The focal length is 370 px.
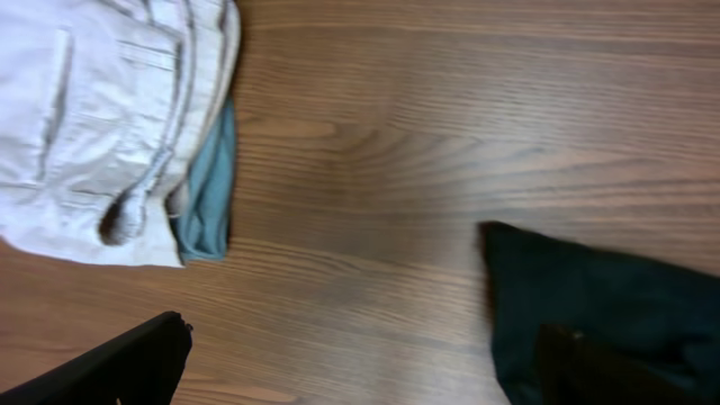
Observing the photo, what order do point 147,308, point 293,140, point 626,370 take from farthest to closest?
point 147,308
point 293,140
point 626,370

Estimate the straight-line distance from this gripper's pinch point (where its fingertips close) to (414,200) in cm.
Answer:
25.3

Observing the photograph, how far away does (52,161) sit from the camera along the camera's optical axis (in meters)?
0.316

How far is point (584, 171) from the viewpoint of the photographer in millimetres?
314

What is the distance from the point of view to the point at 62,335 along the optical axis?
42.6cm

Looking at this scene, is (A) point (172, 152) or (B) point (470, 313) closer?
(A) point (172, 152)

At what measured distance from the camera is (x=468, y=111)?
0.324 metres

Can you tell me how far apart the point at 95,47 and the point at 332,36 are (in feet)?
0.660

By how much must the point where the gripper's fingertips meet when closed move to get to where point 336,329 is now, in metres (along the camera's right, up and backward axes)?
(-0.023, -0.093, -0.273)

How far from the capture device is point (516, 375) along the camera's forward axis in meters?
0.331

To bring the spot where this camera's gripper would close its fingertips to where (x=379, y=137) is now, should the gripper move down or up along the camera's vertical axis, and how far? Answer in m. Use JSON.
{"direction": "up", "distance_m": 0.095}

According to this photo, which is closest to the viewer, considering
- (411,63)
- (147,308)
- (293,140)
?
(411,63)

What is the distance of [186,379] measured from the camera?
0.405m

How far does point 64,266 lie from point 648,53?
0.618 meters

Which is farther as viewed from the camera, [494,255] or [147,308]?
[147,308]

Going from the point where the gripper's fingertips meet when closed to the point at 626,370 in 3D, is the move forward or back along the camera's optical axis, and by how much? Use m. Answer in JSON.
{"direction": "back", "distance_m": 0.029}

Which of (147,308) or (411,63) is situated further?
(147,308)

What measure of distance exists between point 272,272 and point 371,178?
0.460 feet

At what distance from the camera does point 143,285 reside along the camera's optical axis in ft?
1.311

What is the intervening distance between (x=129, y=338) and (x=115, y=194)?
0.843ft

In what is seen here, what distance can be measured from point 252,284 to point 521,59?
1.087 feet

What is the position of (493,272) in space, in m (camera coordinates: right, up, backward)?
(0.120, -0.063, -0.332)

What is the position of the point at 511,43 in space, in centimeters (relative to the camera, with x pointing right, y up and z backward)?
(12.9, 13.8, -31.2)

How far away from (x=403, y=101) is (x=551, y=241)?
0.598 ft

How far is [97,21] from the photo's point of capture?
295 millimetres

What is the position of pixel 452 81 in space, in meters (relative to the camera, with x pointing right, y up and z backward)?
(0.081, 0.108, -0.323)

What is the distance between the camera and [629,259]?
31.3 cm
